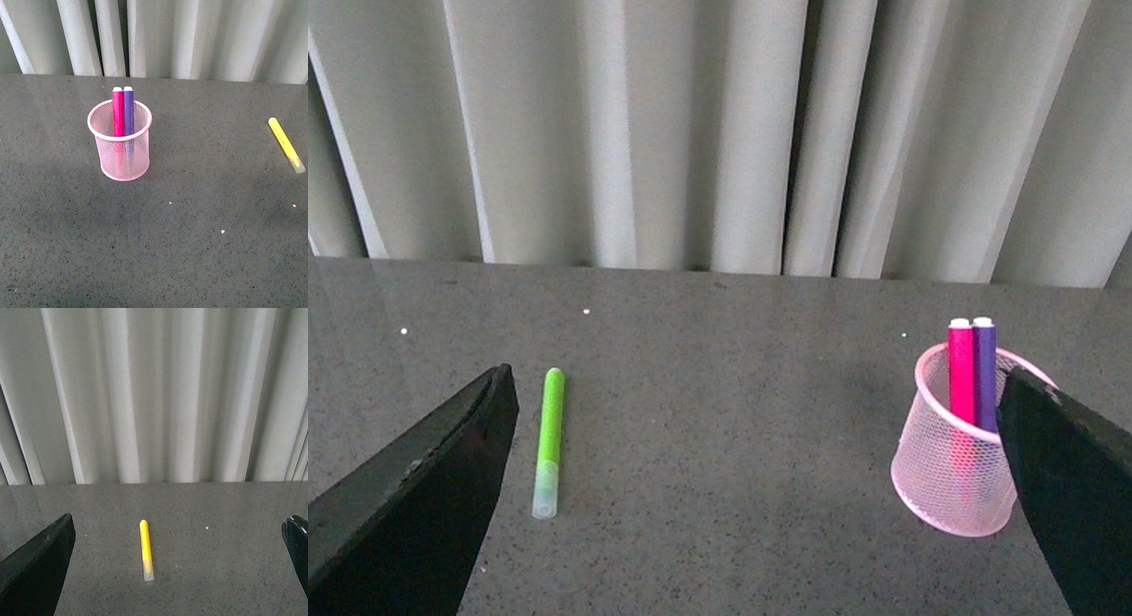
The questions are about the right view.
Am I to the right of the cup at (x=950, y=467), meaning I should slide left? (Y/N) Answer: N
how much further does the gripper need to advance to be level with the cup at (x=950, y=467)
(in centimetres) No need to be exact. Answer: 18
